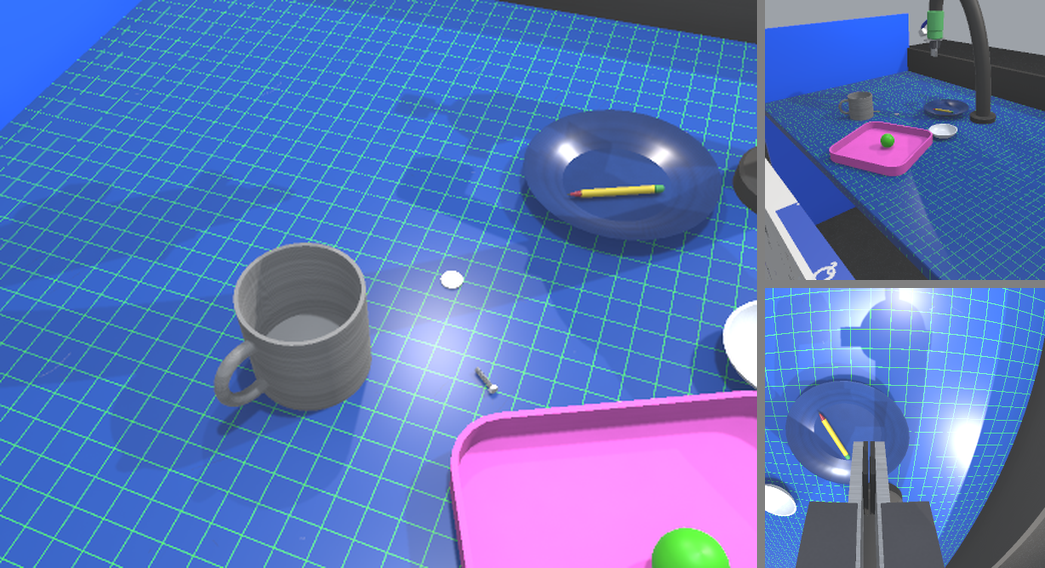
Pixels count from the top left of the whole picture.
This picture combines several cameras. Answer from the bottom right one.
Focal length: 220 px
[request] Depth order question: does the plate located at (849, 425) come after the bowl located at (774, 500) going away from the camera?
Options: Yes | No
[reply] No
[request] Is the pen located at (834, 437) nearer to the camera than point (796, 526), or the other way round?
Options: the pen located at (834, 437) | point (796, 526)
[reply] the pen located at (834, 437)
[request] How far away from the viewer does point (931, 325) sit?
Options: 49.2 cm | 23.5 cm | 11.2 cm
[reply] 23.5 cm
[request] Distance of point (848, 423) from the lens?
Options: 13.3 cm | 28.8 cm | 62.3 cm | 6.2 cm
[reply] 28.8 cm
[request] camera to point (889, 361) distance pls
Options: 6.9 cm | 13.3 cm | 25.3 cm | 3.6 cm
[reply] 25.3 cm
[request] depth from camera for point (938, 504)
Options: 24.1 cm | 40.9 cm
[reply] 40.9 cm
